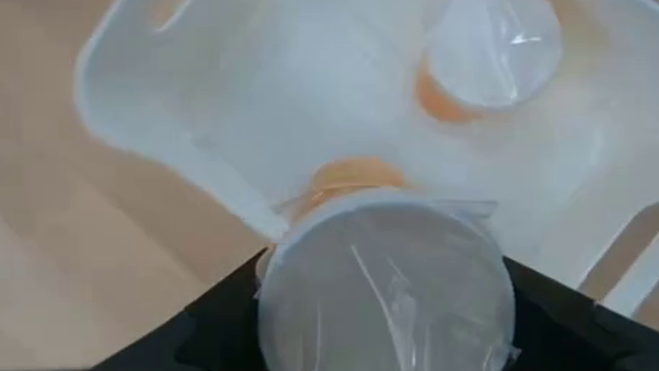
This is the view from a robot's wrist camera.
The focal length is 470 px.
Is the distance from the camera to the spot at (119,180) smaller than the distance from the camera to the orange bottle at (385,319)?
No.

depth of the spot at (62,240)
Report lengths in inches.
Its depth is about 9.6 inches.

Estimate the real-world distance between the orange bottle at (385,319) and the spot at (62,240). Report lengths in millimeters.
That's roughly 221 millimeters.

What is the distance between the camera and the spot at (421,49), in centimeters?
The depth is 22.5 centimeters.

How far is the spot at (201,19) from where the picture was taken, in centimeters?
Maybe 23.5 centimeters.

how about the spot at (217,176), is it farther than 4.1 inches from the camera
Yes.

